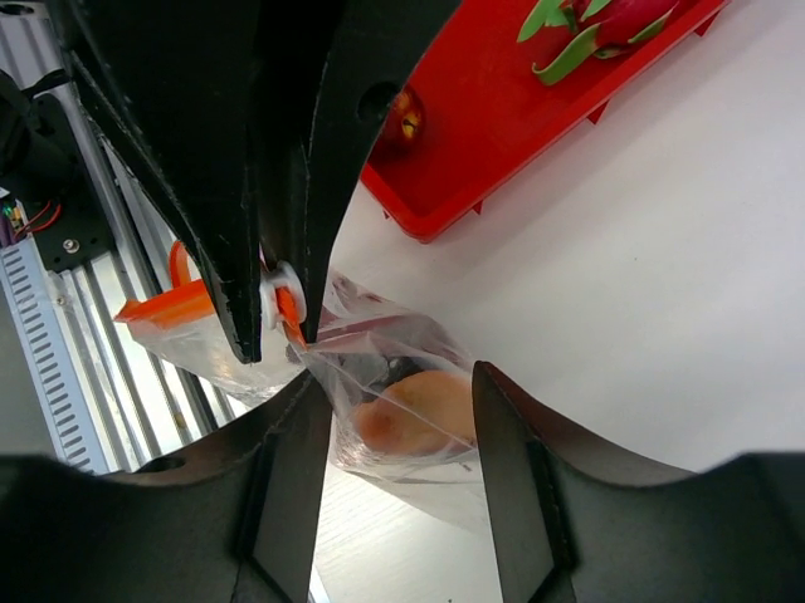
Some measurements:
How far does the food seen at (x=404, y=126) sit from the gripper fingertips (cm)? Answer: I'd put it at 32.5 centimeters.
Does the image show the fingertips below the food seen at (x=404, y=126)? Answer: Yep.
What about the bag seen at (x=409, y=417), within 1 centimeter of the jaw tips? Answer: nope
